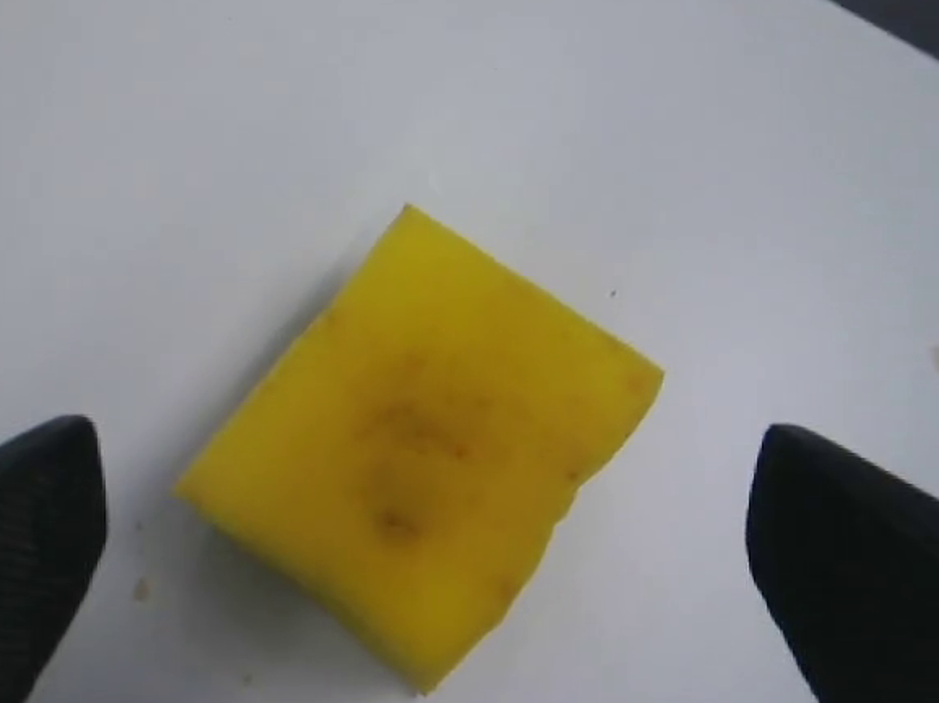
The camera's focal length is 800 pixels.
Is the yellow sponge located at (403, 466) less than 6.3 cm from where the fingers end?

Nope

